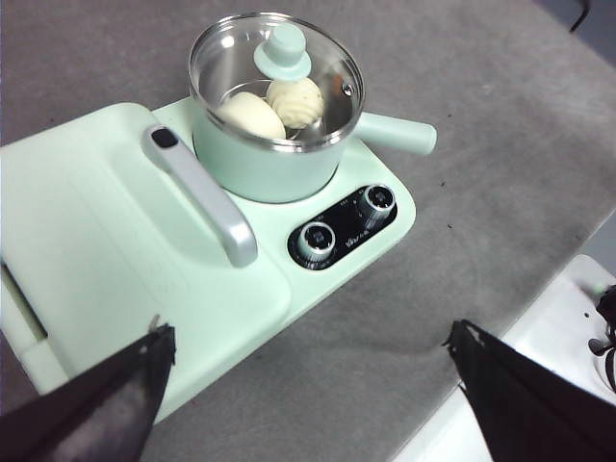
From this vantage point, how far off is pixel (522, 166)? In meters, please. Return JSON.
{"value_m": 0.613}
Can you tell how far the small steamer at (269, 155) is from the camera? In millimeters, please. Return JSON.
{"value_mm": 357}
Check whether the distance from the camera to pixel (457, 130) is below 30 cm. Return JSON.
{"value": false}
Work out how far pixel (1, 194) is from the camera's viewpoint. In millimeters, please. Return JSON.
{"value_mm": 340}
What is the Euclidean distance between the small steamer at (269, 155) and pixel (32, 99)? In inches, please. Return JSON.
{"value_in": 12.5}
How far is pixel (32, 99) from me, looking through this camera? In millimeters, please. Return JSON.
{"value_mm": 487}
